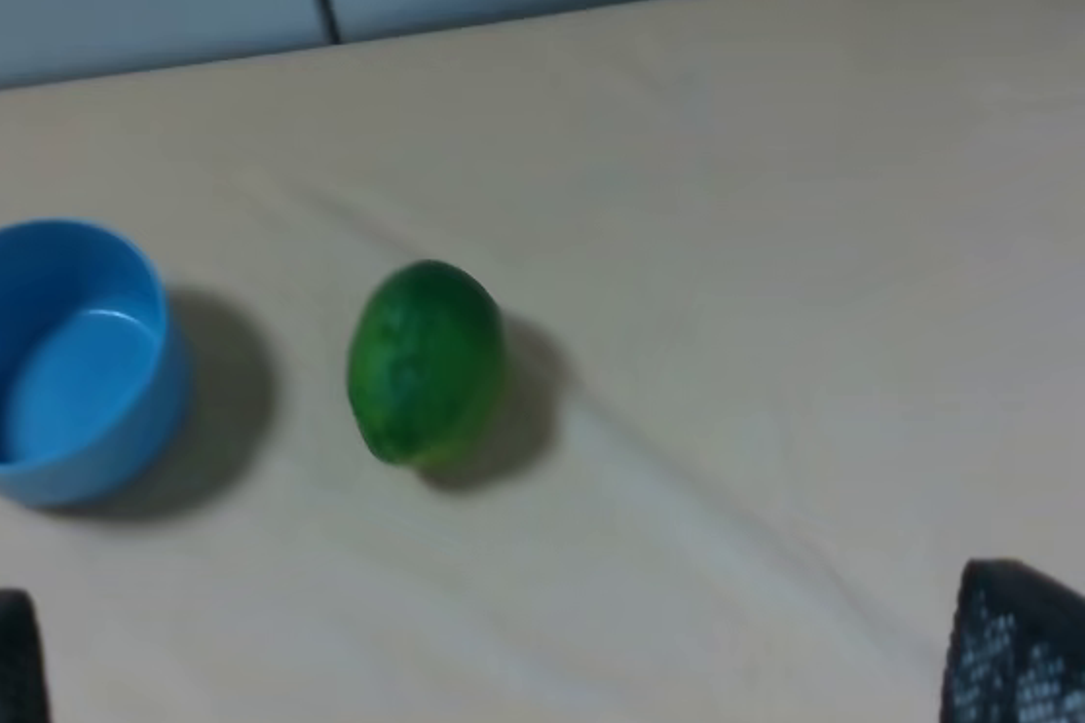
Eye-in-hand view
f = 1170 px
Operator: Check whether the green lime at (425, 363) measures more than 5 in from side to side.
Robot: no
